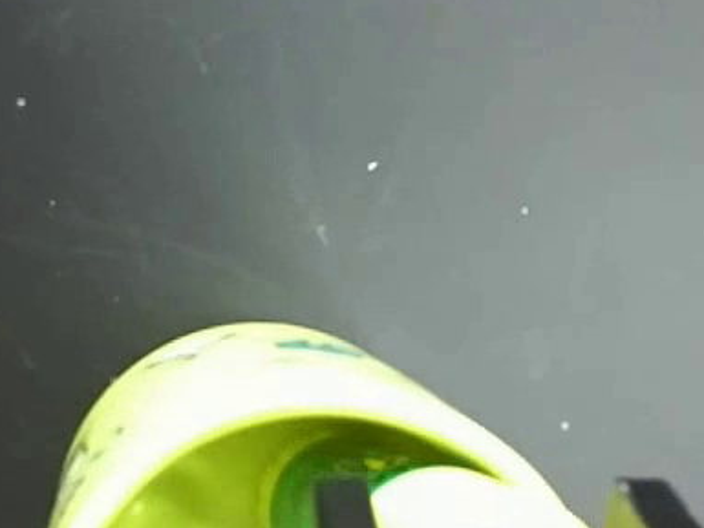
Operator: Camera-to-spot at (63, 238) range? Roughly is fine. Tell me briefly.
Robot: The spot at (63, 238) is at a depth of 273 mm.
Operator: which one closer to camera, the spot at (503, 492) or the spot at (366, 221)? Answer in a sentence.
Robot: Between the spot at (366, 221) and the spot at (503, 492), the nearer to the camera turns out to be the spot at (503, 492).
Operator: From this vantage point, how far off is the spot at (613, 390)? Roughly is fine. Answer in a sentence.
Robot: The spot at (613, 390) has a depth from the camera of 296 mm.
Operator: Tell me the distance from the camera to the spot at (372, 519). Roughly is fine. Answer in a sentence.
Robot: The spot at (372, 519) has a depth from the camera of 151 mm.
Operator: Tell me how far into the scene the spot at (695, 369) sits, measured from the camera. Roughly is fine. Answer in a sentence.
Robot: The spot at (695, 369) has a depth from the camera of 298 mm.
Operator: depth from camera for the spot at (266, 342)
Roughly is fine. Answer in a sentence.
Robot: From the viewpoint of this photo, the spot at (266, 342) is 255 mm away.
